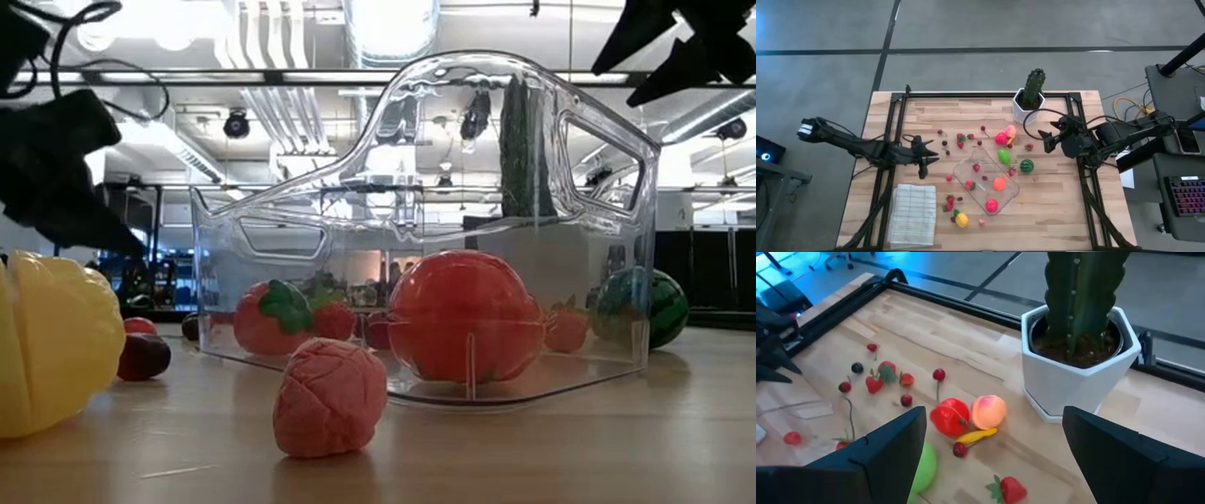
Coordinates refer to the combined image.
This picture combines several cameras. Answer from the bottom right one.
Input: To get my fingers lined up with the white pot at column 1078, row 357, which way and how far do I move sideways in m?
Output: right 0.110
Input: After going 0.23 m forward, am I still short of the white pot at column 1078, row 357? Reply YES or NO.
Output: NO.
